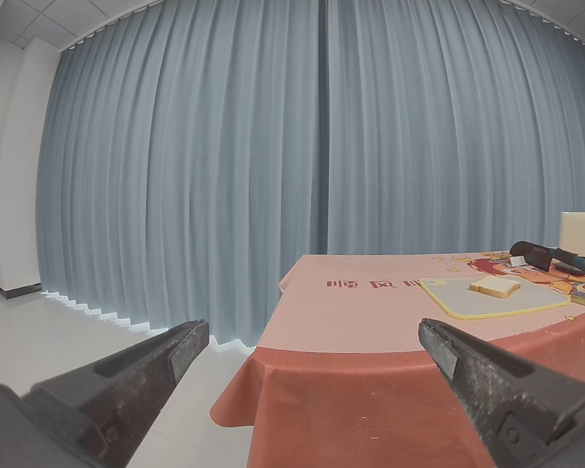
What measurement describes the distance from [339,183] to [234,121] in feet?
2.530

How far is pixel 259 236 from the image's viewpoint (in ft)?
4.419

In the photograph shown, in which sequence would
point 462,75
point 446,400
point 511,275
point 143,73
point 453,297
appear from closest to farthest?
point 446,400 → point 453,297 → point 511,275 → point 462,75 → point 143,73

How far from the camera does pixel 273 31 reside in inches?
47.14

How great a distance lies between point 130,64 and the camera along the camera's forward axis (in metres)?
1.353

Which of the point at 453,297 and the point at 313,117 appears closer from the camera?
the point at 453,297

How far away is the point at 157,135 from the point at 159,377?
1.743 metres

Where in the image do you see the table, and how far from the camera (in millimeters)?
[376, 367], 200 millimeters

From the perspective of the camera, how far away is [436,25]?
1015 millimetres

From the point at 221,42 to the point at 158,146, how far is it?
0.869m

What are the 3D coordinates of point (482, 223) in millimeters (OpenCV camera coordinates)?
(1184, -45, 1139)

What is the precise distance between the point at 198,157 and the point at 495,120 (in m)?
1.992

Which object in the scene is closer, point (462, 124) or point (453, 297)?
point (453, 297)

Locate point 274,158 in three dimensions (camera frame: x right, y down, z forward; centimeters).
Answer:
(-10.8, -43.5, 126.6)

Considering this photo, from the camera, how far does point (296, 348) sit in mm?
243

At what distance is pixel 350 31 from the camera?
1127mm

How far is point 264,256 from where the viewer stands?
4.428 ft

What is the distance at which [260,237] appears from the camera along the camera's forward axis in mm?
1345
